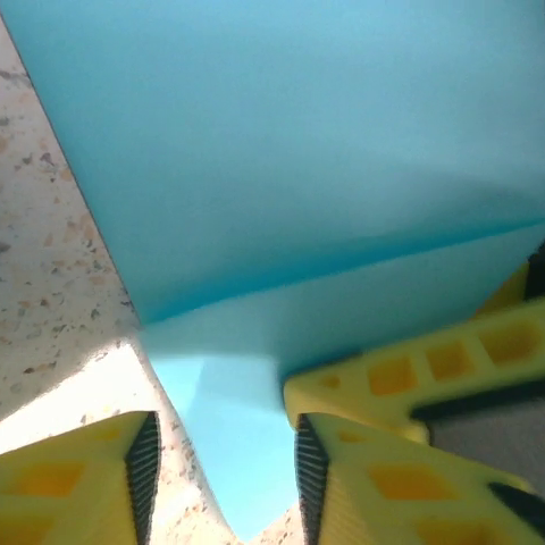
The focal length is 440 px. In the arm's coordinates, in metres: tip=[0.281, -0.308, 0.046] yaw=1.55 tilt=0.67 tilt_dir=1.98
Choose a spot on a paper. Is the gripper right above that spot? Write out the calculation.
Paper: pixel (318, 175)
Going straight down, the gripper lands at: (156, 377)
Offset right in the image ≈ 0.058 m
Offset up in the image ≈ 0.053 m
Image right, in the arm's axes = (cos(yaw), sin(yaw)) = (cos(1.55), sin(1.55)) = (0.021, 1.000)
Image up, in the arm's axes = (-sin(yaw), cos(yaw)) = (-1.000, 0.021)
Move = offset right · image right + offset up · image up = 0.058 · (0.021, 1.000) + 0.053 · (-1.000, 0.021) = (-0.052, 0.059) m
Goal = tip + move = (0.281, -0.308) + (-0.052, 0.059) = (0.229, -0.249) m
Distance to move = √((-0.052)² + 0.059²) = 0.079 m
Lined up (within 0.02 m)? 0.079 ≥ 0.02, so no
